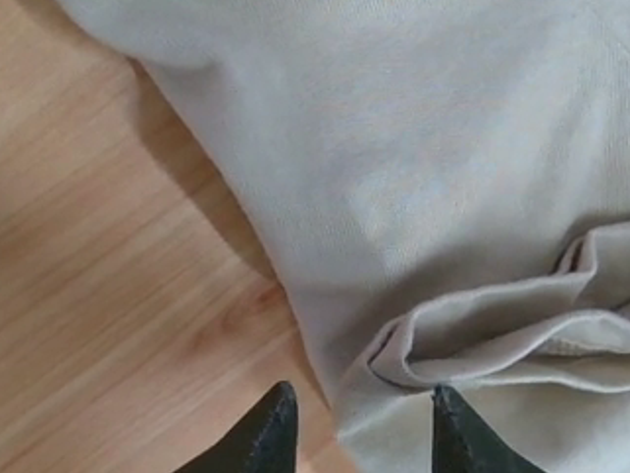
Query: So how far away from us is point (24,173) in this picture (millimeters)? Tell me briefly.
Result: About 141 mm.
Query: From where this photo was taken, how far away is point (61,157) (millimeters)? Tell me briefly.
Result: 143 mm, roughly.
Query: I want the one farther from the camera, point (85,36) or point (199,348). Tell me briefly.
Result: The more distant is point (199,348).
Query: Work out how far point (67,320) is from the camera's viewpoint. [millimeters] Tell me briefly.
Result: About 150 mm.
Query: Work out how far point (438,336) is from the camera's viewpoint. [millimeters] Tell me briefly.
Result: The depth is 157 mm.
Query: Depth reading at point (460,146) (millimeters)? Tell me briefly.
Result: Around 154 mm.
